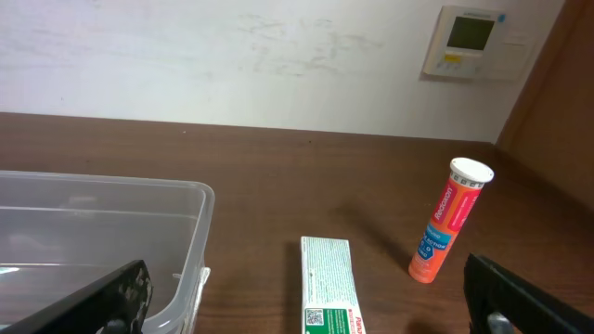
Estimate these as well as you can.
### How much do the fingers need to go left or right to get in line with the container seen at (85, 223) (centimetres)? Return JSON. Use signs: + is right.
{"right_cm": -18.7}

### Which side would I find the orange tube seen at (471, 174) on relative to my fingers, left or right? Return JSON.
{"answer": "right"}

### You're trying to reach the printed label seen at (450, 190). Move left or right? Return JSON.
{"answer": "right"}

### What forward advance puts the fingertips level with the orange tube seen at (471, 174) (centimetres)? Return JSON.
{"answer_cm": 15.1}

